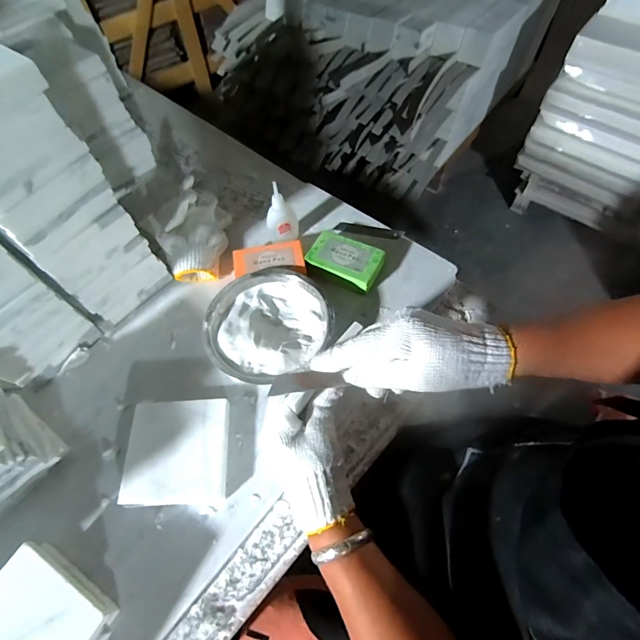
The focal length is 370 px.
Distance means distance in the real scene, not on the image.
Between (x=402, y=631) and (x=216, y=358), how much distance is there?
0.29m

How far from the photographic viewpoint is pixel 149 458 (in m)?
0.37

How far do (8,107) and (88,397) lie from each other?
30.1 centimetres

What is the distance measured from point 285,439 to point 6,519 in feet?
0.98

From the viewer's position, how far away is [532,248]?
1547 mm

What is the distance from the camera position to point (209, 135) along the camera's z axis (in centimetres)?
69.4

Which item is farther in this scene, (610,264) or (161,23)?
(161,23)

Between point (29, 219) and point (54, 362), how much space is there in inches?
7.49

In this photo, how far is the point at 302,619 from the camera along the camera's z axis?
13.80 inches

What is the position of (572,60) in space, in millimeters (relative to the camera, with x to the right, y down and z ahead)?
(823, -847, 1192)

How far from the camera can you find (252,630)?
0.35 metres

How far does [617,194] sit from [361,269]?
4.437 feet

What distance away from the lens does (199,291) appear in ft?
1.63

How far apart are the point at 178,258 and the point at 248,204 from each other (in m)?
0.16

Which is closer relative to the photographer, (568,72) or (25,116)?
(25,116)

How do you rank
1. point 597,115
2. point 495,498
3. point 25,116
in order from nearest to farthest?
point 25,116, point 495,498, point 597,115

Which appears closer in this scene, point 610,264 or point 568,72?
point 568,72

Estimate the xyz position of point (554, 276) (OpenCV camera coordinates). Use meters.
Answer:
(0.953, -0.176, 1.487)

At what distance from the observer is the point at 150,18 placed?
1.80 metres

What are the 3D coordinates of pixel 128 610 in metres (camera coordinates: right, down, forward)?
(-0.174, 0.265, 0.333)

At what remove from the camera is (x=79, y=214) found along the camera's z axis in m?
0.36

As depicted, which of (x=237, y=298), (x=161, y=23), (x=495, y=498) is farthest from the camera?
(x=161, y=23)

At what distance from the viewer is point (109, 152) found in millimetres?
578
